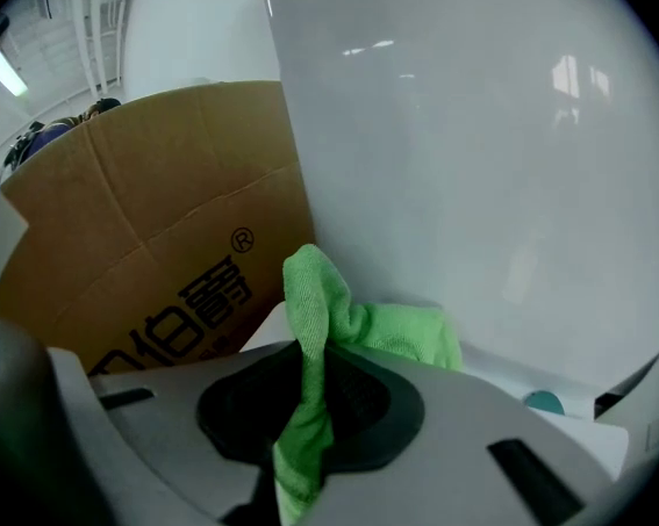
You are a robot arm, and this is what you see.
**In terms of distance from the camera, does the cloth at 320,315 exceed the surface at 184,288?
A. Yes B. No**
B.

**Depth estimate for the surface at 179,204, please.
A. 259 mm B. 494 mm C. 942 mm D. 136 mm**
D.

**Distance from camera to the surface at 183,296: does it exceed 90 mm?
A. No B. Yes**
B.

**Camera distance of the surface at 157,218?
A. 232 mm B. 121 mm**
B.

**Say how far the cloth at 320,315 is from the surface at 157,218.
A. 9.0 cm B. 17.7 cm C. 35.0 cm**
B.

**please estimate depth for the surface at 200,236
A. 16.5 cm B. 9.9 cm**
A.

